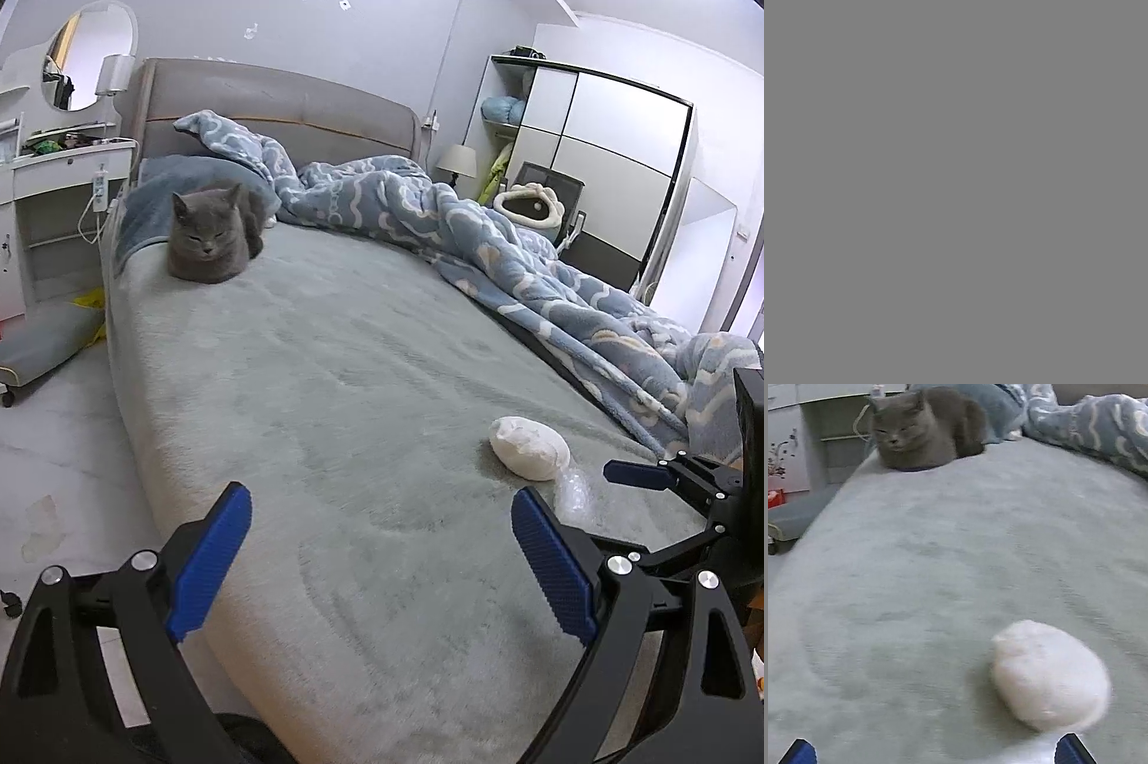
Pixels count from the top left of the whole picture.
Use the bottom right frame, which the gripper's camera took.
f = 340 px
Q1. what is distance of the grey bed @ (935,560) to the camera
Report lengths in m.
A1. approximately 0.312m

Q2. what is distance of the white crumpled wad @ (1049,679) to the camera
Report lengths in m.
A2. approximately 0.158m

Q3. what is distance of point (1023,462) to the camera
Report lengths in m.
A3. approximately 0.651m

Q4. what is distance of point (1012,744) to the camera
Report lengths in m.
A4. approximately 0.162m

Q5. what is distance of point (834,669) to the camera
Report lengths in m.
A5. approximately 0.200m

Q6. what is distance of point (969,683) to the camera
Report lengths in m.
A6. approximately 0.196m

